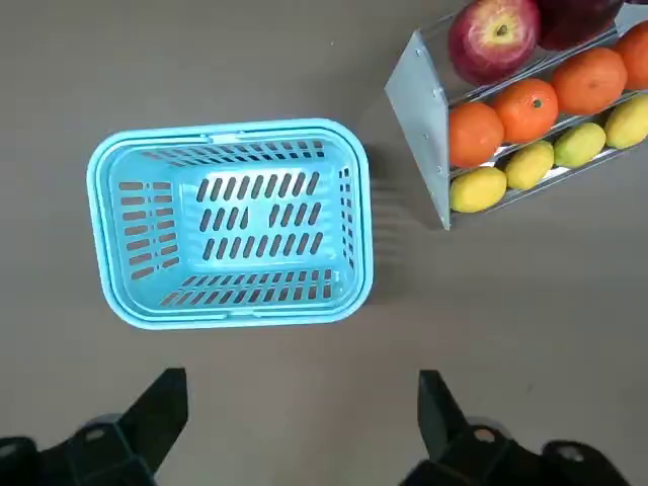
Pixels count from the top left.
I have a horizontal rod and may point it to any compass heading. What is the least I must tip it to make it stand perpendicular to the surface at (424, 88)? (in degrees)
0
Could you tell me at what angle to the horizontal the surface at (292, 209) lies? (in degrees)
1
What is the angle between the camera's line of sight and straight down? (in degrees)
8
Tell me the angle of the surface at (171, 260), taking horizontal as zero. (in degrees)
84
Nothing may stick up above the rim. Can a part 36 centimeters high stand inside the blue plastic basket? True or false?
false
